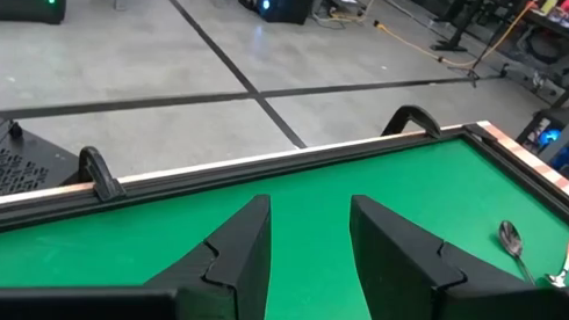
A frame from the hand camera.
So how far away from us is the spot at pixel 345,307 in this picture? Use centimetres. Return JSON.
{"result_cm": 39.3}
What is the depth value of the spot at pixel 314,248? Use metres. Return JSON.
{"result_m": 0.440}
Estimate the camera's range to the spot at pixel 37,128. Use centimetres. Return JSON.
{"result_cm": 153.3}
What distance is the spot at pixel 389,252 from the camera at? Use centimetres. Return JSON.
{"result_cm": 7.9}
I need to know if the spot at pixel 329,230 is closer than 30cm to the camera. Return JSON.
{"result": false}
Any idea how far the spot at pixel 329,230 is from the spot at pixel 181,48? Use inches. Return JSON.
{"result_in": 88.3}
